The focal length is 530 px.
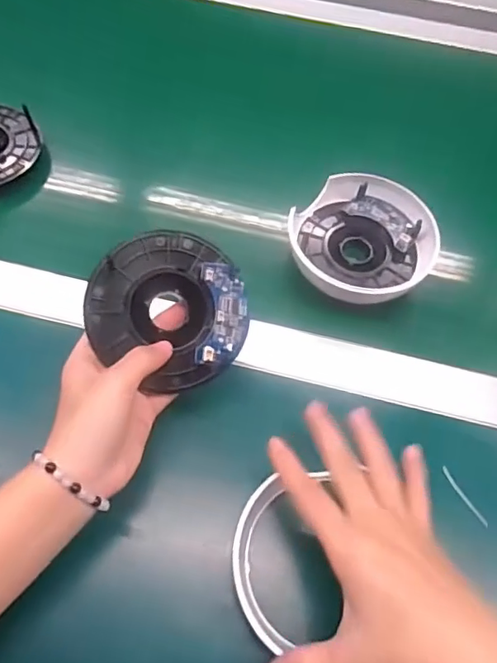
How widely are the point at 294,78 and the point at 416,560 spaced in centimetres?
108.2

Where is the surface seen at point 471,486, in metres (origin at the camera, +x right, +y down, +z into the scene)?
(0.204, 0.142, 0.484)

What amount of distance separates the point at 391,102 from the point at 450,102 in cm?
11.5

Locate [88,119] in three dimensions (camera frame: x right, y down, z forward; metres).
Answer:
(-0.344, -0.456, 1.140)

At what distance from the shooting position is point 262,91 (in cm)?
114.3

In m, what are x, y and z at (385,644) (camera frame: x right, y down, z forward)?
(0.064, 0.147, 0.250)

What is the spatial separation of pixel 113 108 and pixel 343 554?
110.0 cm

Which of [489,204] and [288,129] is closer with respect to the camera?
[489,204]

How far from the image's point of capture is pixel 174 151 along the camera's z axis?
47.40 inches

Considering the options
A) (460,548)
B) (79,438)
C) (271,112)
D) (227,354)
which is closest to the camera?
(79,438)

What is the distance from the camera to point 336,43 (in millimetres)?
1082

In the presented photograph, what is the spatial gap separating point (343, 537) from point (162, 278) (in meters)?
0.190

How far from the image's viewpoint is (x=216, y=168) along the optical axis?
1228 millimetres

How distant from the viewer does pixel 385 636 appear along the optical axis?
251mm

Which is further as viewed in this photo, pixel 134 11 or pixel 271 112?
pixel 271 112

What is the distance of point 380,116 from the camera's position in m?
1.114

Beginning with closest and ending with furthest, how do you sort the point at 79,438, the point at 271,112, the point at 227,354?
the point at 79,438
the point at 227,354
the point at 271,112

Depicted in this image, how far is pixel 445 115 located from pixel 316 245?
0.800m

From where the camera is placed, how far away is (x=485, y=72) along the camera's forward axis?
100.1cm

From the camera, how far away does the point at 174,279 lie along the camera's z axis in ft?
1.139

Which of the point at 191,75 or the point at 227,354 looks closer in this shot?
the point at 227,354

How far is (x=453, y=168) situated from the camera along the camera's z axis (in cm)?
109.5

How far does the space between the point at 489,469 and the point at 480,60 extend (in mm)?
849
